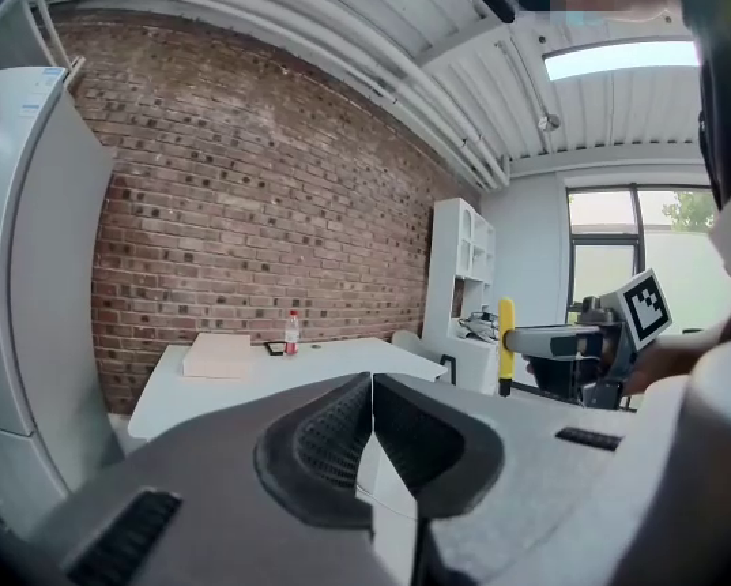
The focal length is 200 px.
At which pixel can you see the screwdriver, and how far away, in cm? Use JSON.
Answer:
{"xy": [505, 337], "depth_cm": 20.6}

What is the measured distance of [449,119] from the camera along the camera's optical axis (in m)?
1.41

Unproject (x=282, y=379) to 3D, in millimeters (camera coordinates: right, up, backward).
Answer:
(-317, -336, -736)

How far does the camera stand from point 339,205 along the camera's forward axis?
1.19 metres

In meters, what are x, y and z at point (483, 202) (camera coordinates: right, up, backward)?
(1.694, 1.265, -2.506)

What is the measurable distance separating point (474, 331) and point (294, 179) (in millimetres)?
1698

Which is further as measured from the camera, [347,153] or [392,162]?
[392,162]

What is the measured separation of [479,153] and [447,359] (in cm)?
213.2

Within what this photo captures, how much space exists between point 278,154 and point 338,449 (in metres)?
1.24

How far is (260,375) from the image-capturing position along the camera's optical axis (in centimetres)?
72.1

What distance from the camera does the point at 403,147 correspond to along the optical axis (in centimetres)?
147.2

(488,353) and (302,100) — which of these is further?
(488,353)

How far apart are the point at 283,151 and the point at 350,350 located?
3.826 ft

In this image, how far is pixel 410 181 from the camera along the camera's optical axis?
156.3cm

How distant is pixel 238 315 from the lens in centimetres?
91.9

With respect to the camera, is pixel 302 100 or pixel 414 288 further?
pixel 414 288

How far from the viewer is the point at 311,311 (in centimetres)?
116.6

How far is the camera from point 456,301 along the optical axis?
216.3cm
